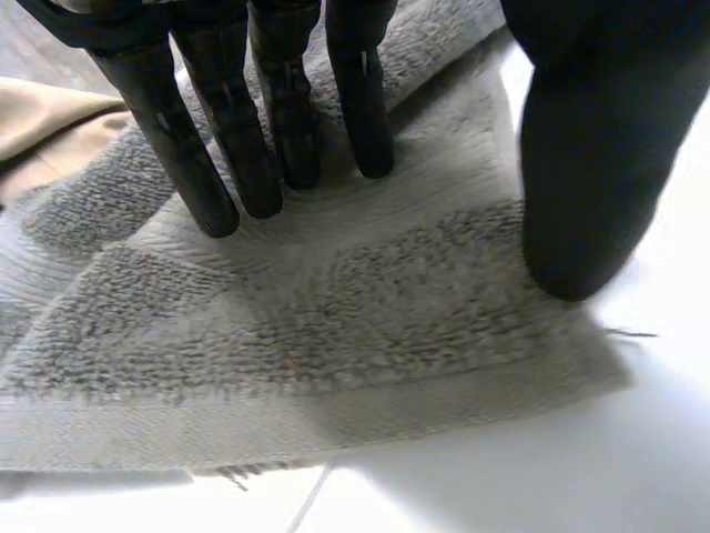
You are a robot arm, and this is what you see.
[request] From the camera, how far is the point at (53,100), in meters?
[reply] 0.24 meters, roughly.
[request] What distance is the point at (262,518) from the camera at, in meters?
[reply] Its depth is about 0.12 meters.
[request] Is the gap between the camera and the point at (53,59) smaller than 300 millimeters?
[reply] no
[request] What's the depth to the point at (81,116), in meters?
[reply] Around 0.25 meters.
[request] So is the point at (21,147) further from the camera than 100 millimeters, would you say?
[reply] yes
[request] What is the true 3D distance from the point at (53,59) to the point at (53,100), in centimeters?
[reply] ~44 centimeters
